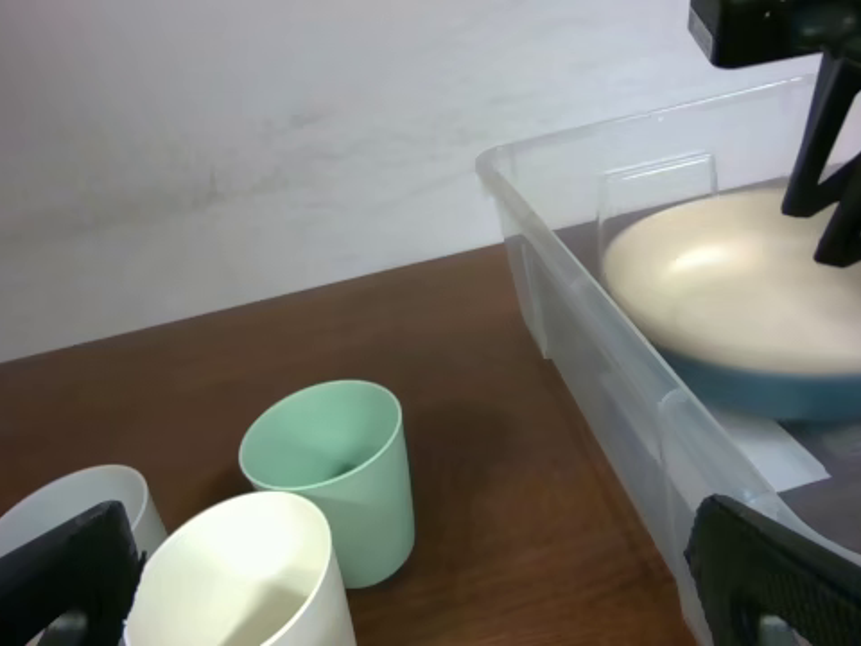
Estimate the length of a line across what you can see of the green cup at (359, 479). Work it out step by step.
Actual size: about 9.7 cm
Edge pixels: (285, 398), (413, 537)
Apparent size = sqrt((413 - 285)^2 + (537 - 398)^2) = 189 px
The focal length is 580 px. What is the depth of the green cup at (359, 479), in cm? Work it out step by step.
Depth = focal length * actual size / apparent size = 580 * 9.7 / 189 = 29.8 cm
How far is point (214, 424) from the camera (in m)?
0.451
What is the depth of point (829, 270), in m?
0.381
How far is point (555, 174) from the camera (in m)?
0.444
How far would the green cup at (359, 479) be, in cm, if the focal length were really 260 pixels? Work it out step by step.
Depth = focal length * actual size / apparent size = 260 * 9.7 / 189 = 13.3 cm
